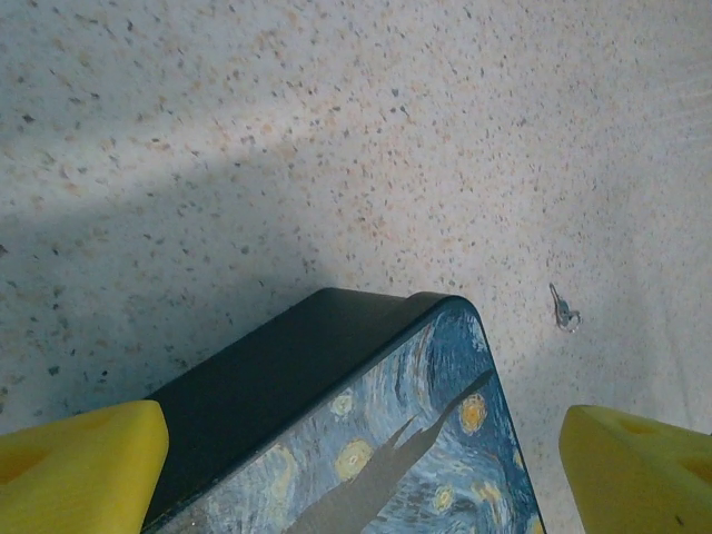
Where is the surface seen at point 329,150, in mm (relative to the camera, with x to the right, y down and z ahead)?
(-12, -52, 193)

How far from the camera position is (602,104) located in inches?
13.30

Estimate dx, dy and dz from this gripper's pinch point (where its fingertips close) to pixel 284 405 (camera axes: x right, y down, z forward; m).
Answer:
(-0.019, 0.001, 0.016)

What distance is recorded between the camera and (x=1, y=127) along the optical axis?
127 mm

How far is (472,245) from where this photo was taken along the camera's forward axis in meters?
0.252

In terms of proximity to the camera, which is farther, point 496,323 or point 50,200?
point 496,323

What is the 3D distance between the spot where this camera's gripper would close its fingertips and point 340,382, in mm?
19

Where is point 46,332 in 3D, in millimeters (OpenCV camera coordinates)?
(-98, 21, 135)

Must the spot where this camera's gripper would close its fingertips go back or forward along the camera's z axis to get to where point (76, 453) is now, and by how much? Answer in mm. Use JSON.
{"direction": "back", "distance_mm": 25}

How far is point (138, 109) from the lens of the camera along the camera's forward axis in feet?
0.484

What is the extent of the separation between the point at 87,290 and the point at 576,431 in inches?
5.73

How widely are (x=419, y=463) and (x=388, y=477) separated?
0.040ft

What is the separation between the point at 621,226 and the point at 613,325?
3.32 inches

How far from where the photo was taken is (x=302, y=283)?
0.188 metres

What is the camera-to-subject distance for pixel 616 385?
0.371 metres

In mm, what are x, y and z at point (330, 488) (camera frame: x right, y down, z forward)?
(-6, 56, 109)

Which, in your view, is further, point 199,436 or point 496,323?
point 496,323

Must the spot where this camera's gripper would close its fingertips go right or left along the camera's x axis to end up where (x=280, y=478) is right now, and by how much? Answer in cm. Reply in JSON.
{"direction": "left", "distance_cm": 1.9}

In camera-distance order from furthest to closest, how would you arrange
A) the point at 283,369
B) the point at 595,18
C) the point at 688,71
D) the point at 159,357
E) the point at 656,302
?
the point at 688,71 > the point at 656,302 > the point at 595,18 > the point at 159,357 > the point at 283,369

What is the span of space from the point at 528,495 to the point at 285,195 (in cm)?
15.2

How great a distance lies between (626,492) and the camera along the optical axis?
0.072 meters

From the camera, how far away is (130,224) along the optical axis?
14.8 cm

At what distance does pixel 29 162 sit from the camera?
0.429ft

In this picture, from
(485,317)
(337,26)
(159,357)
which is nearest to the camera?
(159,357)

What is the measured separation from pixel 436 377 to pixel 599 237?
0.277 meters

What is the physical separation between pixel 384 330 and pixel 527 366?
0.202 m
